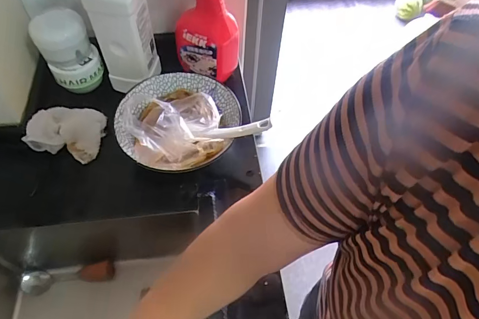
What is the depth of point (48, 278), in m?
0.627
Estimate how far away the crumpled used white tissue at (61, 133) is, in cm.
60.4
